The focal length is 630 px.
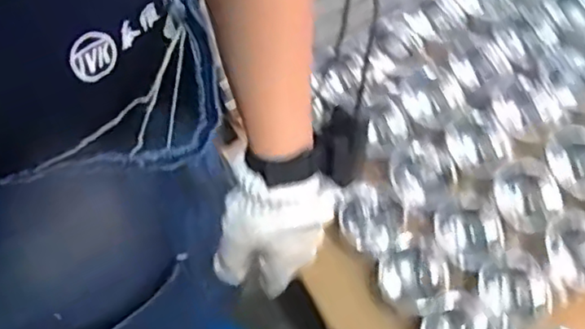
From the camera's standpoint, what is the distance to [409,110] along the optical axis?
970 mm

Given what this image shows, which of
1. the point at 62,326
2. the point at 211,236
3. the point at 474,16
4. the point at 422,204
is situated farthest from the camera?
the point at 474,16

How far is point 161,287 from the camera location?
1.857ft

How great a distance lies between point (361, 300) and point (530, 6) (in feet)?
1.84

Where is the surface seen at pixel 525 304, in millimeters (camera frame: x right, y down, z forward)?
(308, 186, 826)

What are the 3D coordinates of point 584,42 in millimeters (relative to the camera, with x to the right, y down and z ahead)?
(469, -195, 981)

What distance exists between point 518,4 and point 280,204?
734 millimetres

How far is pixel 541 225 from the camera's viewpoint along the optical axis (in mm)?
881

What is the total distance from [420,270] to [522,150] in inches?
9.34

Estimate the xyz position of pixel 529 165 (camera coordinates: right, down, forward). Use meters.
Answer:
(0.342, 0.002, 0.895)

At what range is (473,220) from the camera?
2.917ft

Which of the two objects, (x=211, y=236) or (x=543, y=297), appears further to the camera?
(x=543, y=297)

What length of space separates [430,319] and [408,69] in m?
0.38

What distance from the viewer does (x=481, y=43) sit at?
101.5 cm

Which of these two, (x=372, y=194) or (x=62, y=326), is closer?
(x=62, y=326)

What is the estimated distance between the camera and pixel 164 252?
0.55 metres

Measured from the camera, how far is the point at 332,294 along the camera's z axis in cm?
91.0

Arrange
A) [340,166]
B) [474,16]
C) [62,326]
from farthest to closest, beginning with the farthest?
[474,16] > [340,166] > [62,326]

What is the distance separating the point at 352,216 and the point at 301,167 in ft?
1.40

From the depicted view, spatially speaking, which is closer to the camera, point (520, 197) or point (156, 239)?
point (156, 239)

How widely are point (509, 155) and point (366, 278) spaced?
277 millimetres

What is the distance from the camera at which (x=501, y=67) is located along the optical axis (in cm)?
98.9

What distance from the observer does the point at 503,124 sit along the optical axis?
0.95m
